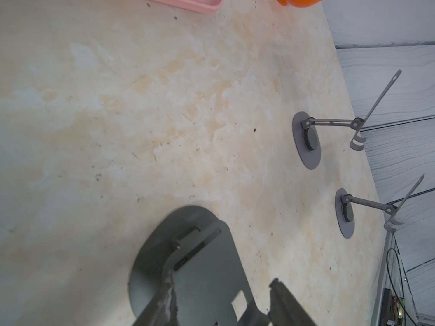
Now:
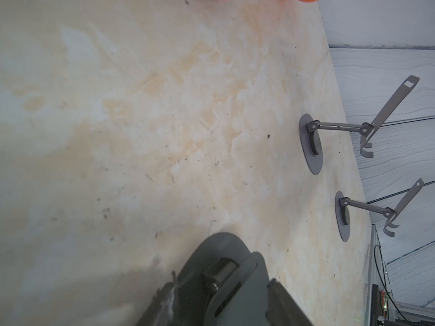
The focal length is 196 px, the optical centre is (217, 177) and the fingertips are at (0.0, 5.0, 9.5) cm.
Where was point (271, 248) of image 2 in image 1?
[253, 229]
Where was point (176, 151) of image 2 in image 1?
[159, 136]
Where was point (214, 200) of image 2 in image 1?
[194, 179]
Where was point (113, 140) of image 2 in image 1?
[106, 124]
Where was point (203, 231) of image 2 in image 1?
[181, 202]
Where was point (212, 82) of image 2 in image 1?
[196, 82]
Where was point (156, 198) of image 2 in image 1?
[140, 171]
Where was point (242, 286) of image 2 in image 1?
[205, 247]
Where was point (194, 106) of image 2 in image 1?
[178, 102]
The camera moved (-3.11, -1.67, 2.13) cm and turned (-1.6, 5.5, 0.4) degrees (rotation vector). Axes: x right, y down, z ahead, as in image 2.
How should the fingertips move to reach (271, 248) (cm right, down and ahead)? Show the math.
Same point in image 1: (253, 229)
Lens distortion: small
Corrected for the turn = (253, 229) rotated by (1.6, -5.5, -0.4) degrees = (234, 222)
Disparity in x = 234 - 271 = -37 px
Pixels from centre = 234 - 217 = 17 px
Depth = (focal length * move right - pixels from centre * move ahead) / disparity = (196 * (-3.11) - 17 * 2.13) / (-37) = (-609.56 - 36.21) / (-37) = -645.77 / (-37) = 17.5 cm
Right of the camera ≈ 4.8 cm
Down from the camera ≈ 5.9 cm
Offset = (right, down, depth) - fingertips = (4.8, 5.9, 17.5) - (0.0, 5.0, 9.5) = (4.8, 0.9, 8.0) cm
Is that point where the fingertips would close? no
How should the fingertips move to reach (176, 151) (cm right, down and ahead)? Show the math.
Same point in image 1: (159, 136)
Lens distortion: small
Corrected for the turn = (159, 136) rotated by (1.6, -5.5, -0.4) degrees = (137, 129)
Disparity in x = 137 - 176 = -39 px
Pixels from centre = 137 - 217 = -80 px
Depth = (focal length * move right - pixels from centre * move ahead) / disparity = (196 * (-3.11) - (-80) * 2.13) / (-39) = (-609.56 - (-170.4)) / (-39) = -439.16 / (-39) = 11.3 cm
Right of the camera = (x - centre x) * depth / focal length = (176 - 217) * 11.3 / 196 = -2.4 cm
Down from the camera = (y - centre y) * depth / focal length = (151 - 177) * 11.3 / 196 = -1.5 cm
Offset = (right, down, depth) - fingertips = (-2.4, -1.5, 11.3) - (0.0, 5.0, 9.5) = (-2.4, -6.5, 1.8) cm
Is that point where the fingertips would close? no
